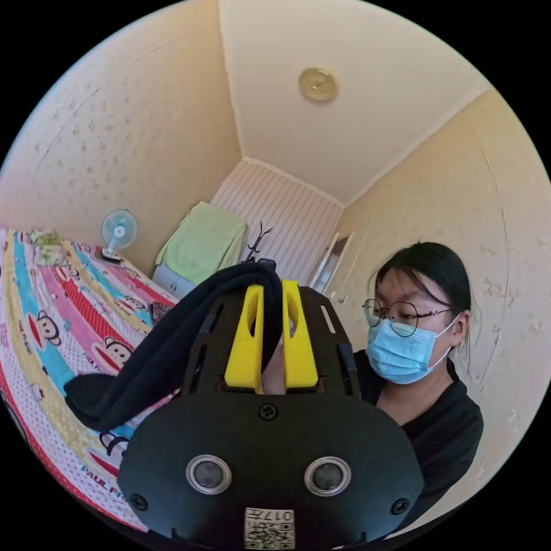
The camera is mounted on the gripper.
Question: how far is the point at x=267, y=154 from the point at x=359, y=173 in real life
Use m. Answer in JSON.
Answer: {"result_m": 1.48}

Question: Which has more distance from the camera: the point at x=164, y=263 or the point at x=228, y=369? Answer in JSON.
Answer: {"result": "point at x=164, y=263"}

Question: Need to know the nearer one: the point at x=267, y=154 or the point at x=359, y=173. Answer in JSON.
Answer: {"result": "point at x=359, y=173"}

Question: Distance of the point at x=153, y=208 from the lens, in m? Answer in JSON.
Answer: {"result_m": 1.57}

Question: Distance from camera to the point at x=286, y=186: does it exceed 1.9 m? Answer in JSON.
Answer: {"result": true}

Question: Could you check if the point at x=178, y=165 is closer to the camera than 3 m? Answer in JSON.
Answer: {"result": true}

